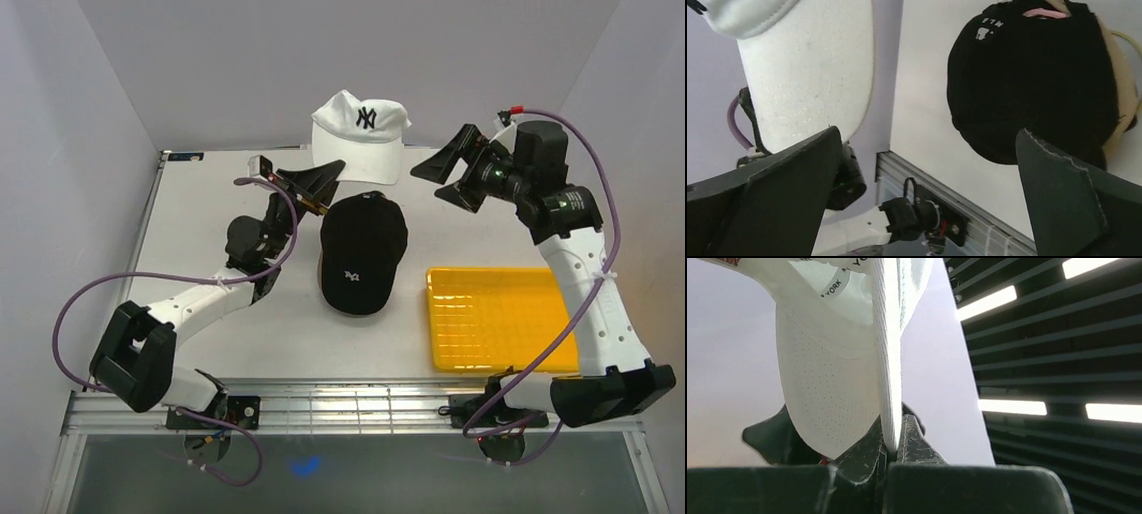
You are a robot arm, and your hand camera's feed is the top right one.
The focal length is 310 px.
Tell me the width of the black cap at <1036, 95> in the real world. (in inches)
8 inches
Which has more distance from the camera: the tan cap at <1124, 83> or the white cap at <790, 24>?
the tan cap
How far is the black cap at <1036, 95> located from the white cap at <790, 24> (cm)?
19 centimeters
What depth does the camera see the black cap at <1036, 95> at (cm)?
26 centimeters
